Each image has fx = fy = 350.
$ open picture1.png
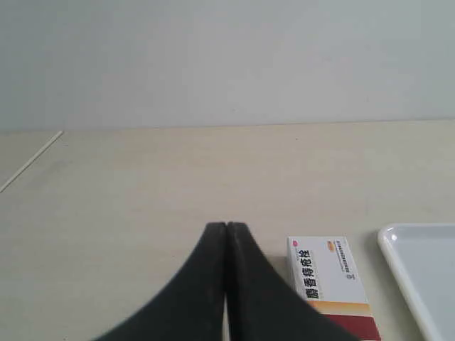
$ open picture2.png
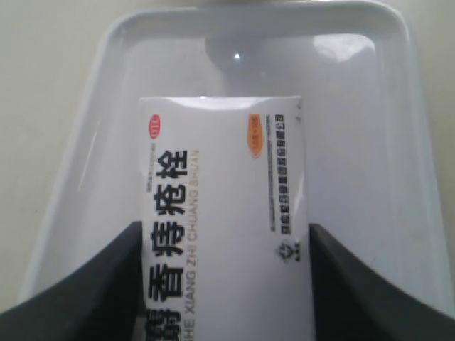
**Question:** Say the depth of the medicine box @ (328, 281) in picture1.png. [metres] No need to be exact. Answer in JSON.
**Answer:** {"estimate_m": 0.30}

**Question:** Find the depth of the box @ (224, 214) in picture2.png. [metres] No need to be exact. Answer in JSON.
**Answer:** {"estimate_m": 0.10}

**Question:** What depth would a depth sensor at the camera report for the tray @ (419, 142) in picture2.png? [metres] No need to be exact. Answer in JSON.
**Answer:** {"estimate_m": 0.18}

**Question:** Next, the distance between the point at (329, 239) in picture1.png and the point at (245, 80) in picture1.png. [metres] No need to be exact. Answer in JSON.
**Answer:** {"estimate_m": 0.37}

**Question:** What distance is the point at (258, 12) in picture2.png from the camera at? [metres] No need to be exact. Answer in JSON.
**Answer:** {"estimate_m": 0.23}

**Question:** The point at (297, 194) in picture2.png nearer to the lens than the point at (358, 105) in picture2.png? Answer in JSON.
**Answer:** {"estimate": true}

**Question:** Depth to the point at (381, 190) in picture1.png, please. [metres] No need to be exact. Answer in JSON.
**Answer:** {"estimate_m": 0.47}

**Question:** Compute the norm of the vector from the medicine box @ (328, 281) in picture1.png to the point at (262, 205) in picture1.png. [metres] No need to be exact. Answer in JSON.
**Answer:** {"estimate_m": 0.16}

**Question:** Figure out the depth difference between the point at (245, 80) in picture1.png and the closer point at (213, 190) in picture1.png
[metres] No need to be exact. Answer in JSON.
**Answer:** {"estimate_m": 0.14}

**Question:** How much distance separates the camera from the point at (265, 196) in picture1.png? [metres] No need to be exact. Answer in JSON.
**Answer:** {"estimate_m": 0.47}

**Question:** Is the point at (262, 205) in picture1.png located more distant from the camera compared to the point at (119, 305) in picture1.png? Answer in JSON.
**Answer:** {"estimate": true}

